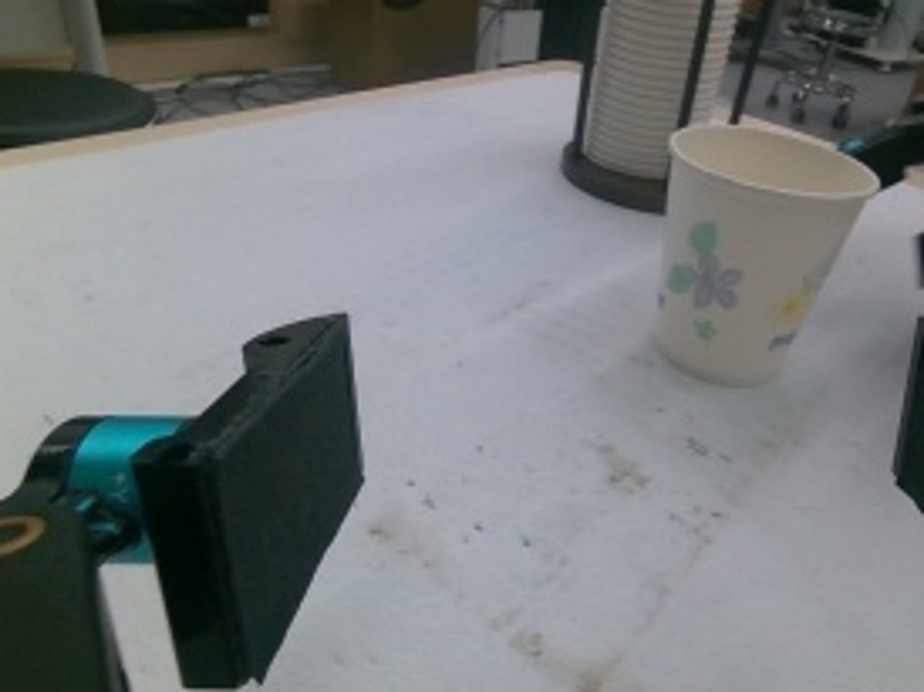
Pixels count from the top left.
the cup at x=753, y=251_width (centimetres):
5.9
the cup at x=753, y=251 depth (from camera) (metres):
0.246
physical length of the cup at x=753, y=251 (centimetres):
9.9
